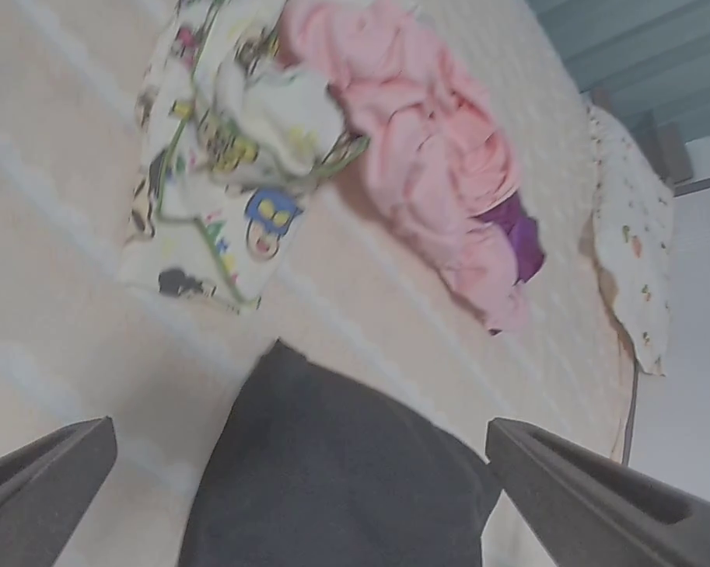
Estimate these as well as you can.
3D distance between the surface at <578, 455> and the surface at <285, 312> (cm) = 22.9
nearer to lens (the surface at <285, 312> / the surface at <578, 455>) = surface at <578, 455>
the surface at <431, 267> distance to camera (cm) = 40.4
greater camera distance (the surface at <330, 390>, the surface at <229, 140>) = surface at <330, 390>
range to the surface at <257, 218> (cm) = 24.1
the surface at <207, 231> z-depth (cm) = 22.5
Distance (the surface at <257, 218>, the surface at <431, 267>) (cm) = 21.4
